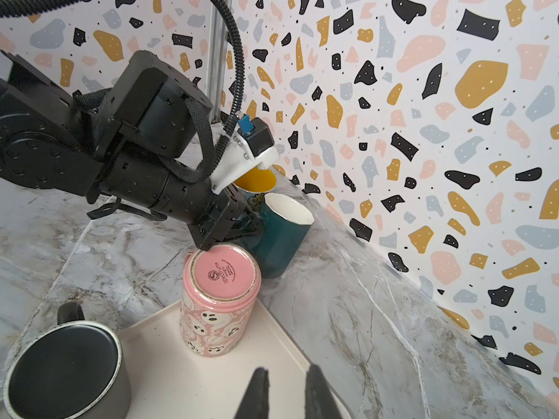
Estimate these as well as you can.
Against the teal mug at 283,237, is the black mug at 66,389 down or up in the picture? Down.
Do you think the pink mug at 222,271 is too wide for the gripper fingers if they open to 0.1 m? Return a boolean. False
If someone slid the pink mug at 222,271 over to the black mug at 66,389, would it travel up or down in the frame? Down.
